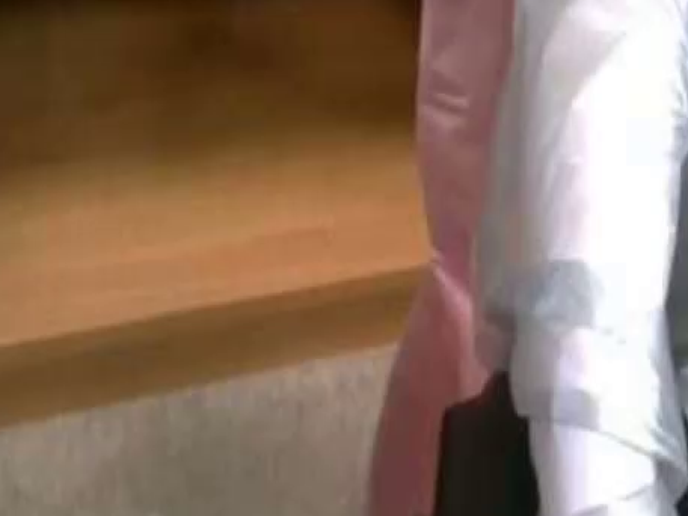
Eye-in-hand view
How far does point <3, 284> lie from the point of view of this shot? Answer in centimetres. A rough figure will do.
Approx. 40 centimetres.

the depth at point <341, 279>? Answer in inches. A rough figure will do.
Approx. 16 inches.

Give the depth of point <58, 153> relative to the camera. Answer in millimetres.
Approx. 446 millimetres.

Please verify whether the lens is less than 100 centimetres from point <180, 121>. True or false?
True.

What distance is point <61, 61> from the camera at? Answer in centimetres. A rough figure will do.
Approx. 48 centimetres.

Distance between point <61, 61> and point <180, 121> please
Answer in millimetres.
Approx. 79 millimetres.

